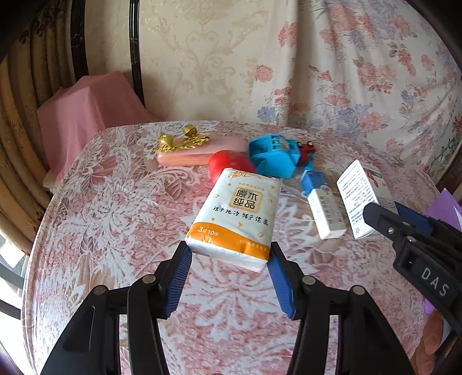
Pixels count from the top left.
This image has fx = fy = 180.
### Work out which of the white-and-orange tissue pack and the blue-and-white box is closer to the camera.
The white-and-orange tissue pack

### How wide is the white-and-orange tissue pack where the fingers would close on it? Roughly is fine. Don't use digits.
Five centimetres

